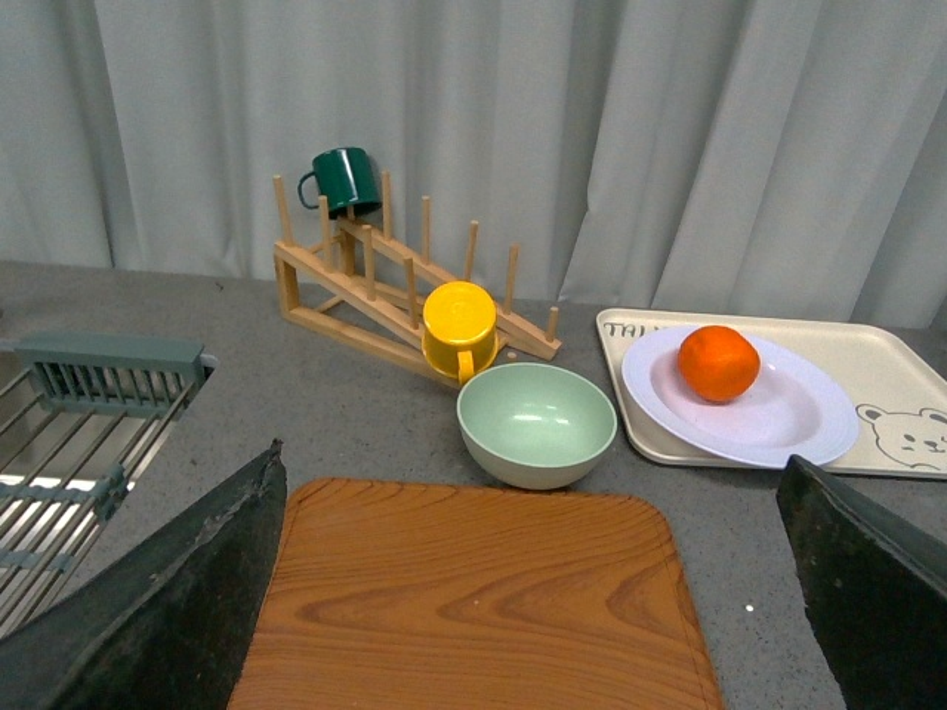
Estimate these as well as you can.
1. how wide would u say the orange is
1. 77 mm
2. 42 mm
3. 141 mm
1
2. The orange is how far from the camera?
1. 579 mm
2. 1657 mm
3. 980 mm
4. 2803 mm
1
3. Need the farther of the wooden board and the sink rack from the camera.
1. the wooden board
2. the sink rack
2
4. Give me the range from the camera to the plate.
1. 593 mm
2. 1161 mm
1
